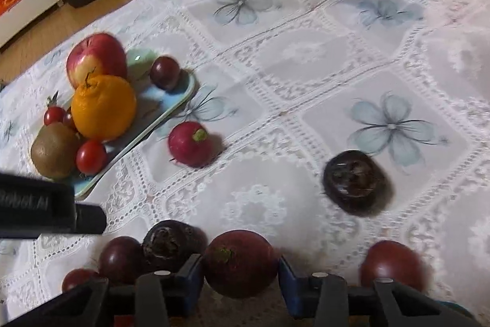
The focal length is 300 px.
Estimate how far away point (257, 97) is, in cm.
26.0
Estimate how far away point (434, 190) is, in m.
0.19
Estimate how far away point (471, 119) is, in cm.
20.5
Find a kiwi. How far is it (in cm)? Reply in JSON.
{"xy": [55, 145], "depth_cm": 24.9}
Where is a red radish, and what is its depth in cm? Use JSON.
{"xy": [190, 145], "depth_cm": 22.5}
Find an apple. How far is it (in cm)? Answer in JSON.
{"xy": [100, 54], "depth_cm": 26.3}
